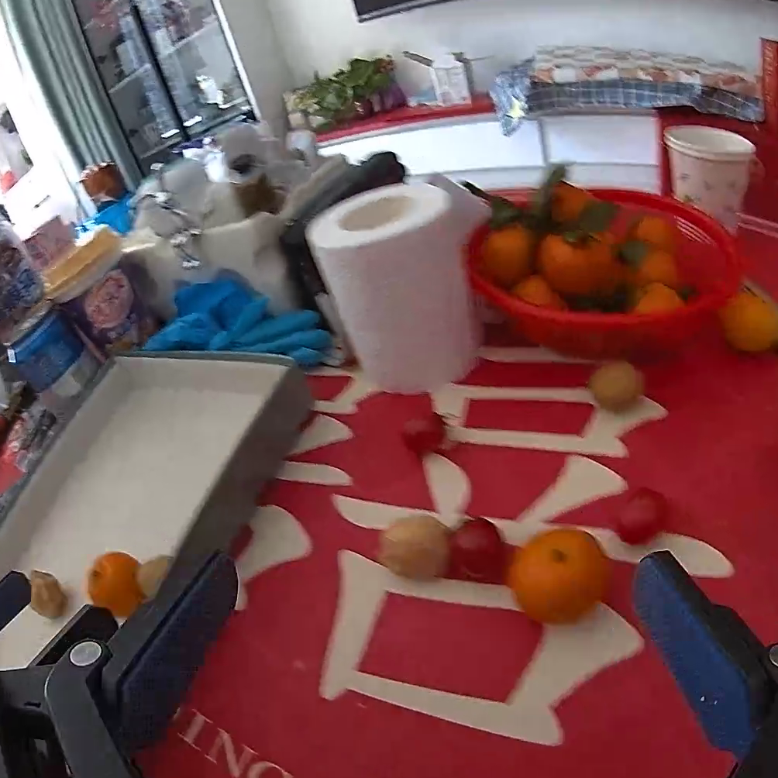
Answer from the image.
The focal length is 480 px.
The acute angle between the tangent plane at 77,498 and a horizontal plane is 1°.
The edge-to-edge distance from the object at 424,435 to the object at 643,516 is 9 cm.
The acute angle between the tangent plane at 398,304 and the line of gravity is 0°.
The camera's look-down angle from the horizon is 40°.
